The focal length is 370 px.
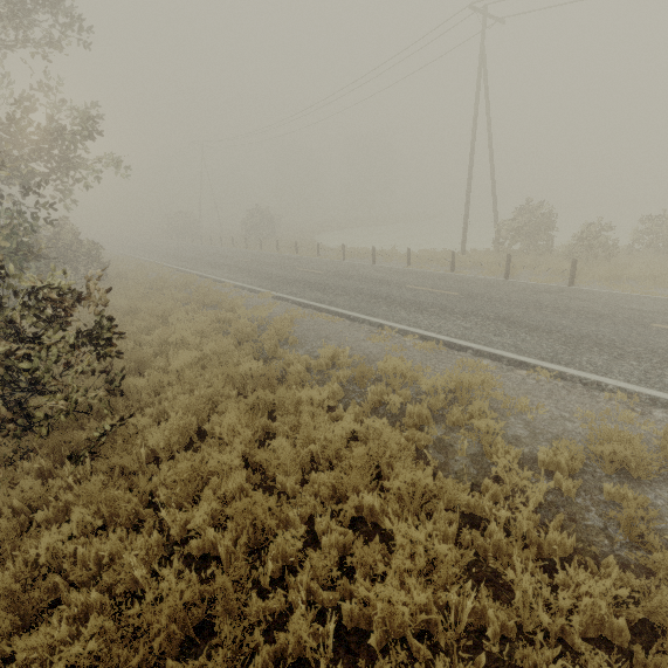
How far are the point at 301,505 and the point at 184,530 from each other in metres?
1.48

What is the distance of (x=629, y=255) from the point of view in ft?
59.7

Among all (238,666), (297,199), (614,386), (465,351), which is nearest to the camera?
(238,666)

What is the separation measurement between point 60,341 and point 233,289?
11.4m

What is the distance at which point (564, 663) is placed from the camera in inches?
128

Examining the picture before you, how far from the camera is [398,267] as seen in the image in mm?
19378

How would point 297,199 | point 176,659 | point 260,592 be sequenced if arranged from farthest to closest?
point 297,199 → point 260,592 → point 176,659

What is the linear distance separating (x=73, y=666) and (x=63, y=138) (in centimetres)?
1460

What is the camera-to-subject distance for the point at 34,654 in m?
3.09

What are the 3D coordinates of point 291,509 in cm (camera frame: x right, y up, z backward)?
(-57, -231, -497)

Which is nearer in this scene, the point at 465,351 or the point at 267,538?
the point at 267,538

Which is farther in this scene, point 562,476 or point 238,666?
point 562,476

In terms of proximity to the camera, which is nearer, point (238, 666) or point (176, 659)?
point (238, 666)

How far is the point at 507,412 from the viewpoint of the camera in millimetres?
6410

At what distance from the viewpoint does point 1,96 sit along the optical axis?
475 inches

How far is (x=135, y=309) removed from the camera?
45.7 feet

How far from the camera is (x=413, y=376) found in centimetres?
781

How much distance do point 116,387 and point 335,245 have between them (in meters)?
29.5

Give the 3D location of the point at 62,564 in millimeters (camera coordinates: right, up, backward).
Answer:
(-3101, -2620, -4189)

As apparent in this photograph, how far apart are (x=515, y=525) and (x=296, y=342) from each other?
6922 mm

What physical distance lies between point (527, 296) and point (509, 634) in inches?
426

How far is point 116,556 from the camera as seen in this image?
159 inches
